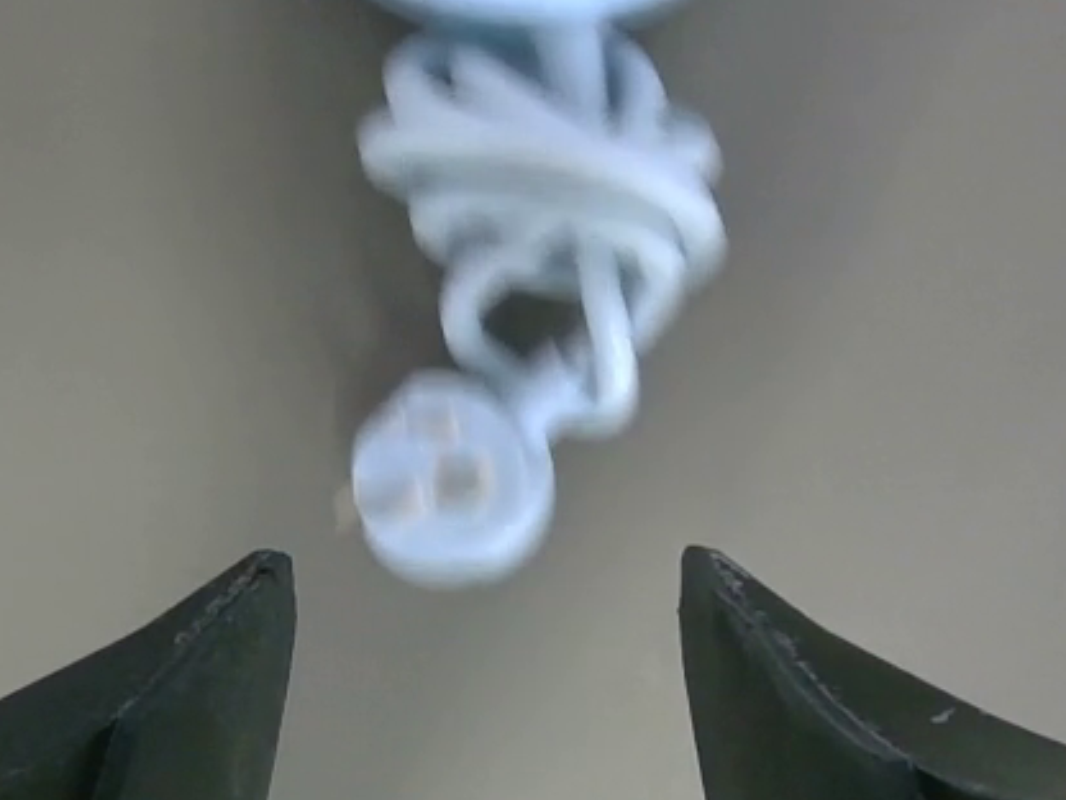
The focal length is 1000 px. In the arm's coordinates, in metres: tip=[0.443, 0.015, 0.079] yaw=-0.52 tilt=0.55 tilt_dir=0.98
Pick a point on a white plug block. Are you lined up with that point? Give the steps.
White plug block: pixel (449, 470)
Where the gripper would land: (478, 492)
Offset right in the picture: about -0.006 m
Offset up in the picture: about 0.004 m
Picture right, in the arm's axes = (cos(yaw), sin(yaw)) = (cos(-0.52), sin(-0.52)) = (0.868, -0.497)
Picture up, in the arm's axes = (-sin(yaw), cos(yaw)) = (0.497, 0.868)
Move = offset right * picture right + offset up * picture up = -0.006 * (0.868, -0.497) + 0.004 * (0.497, 0.868) = (-0.003, 0.006) m
Goal = tip + move = (0.443, 0.015) + (-0.003, 0.006) = (0.440, 0.021) m
Length of the move = sqrt((-0.003)^2 + 0.006^2) = 0.007 m
Lined up (within 0.02 m)? 0.007 < 0.02, so yes
